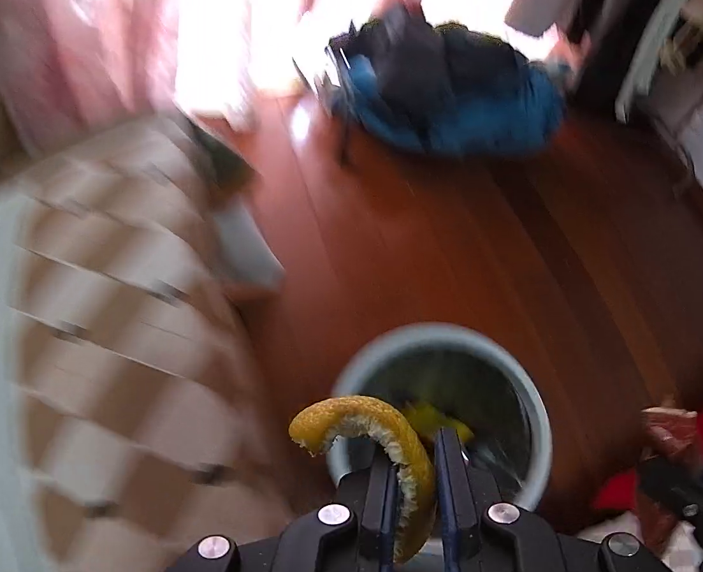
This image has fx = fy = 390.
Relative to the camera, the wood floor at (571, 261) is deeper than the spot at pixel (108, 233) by 61.3 centimeters.
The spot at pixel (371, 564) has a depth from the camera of 6.0 centimeters.
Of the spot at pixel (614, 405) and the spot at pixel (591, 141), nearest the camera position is the spot at pixel (614, 405).
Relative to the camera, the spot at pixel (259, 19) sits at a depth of 79.8 centimeters.
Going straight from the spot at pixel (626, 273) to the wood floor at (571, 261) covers 20.3 centimeters.
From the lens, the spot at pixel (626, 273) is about 89.3 centimeters away.
